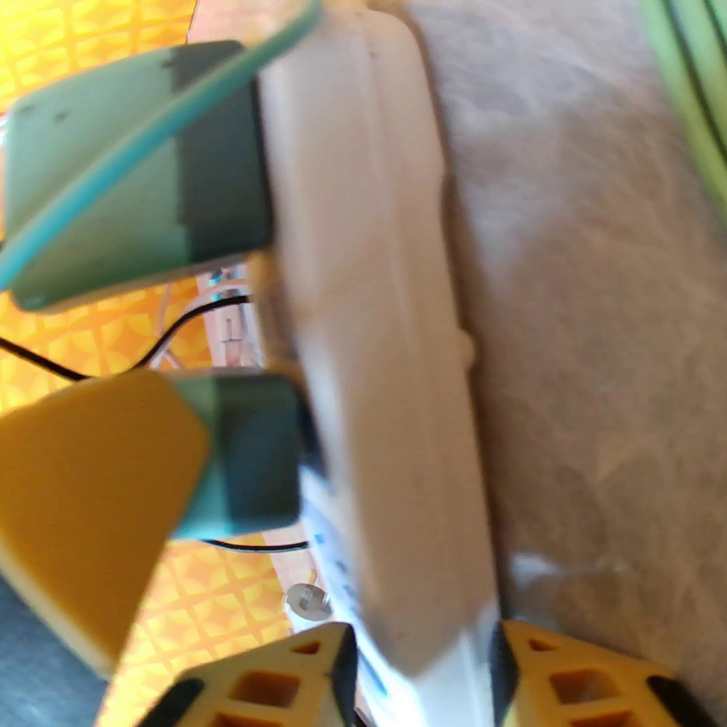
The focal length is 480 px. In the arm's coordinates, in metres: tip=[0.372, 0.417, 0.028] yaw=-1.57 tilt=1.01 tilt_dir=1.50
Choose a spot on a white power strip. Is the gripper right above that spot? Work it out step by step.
White power strip: at (371, 320)
Where the gripper would land: (419, 624)
Gap right in the image ≈ -0.007 m
Gap up in the image ≈ 0.062 m
Image right, in the arm's axes = (cos(yaw), sin(yaw)) = (cos(-1.57), sin(-1.57)) = (0.001, -1.000)
Image up, in the arm's axes = (-sin(yaw), cos(yaw)) = (1.000, 0.001)
Move = gap right * image right + gap up * image up = -0.007 * (0.001, -1.000) + 0.062 * (1.000, 0.001) = (0.062, 0.007) m
Goal = tip + move = (0.372, 0.417) + (0.062, 0.007) = (0.434, 0.424) m
Length of the move = sqrt(0.062^2 + 0.007^2) = 0.062 m
Lined up (within 0.02 m)? 0.062 >= 0.02, so no
